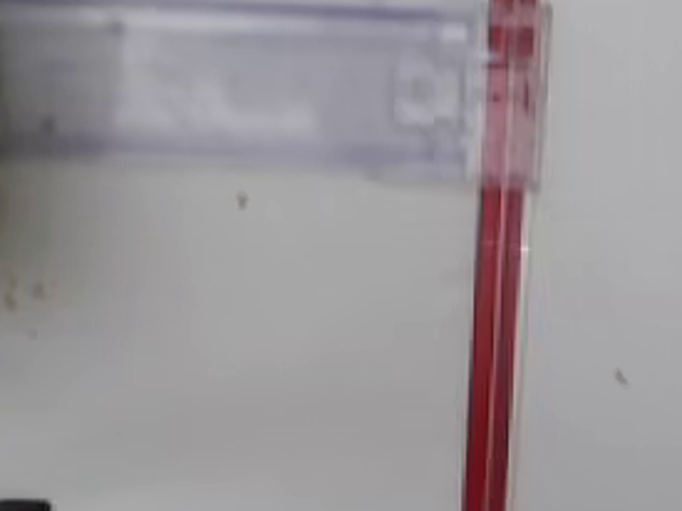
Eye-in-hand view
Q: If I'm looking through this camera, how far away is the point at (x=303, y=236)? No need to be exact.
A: 11 inches
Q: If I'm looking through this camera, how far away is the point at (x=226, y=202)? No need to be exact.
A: 10 inches
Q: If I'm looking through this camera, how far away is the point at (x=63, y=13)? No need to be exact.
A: 10 inches
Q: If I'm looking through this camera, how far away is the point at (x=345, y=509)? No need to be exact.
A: 11 inches
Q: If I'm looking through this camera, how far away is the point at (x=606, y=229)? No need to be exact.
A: 10 inches
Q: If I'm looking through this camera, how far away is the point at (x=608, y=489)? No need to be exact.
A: 11 inches
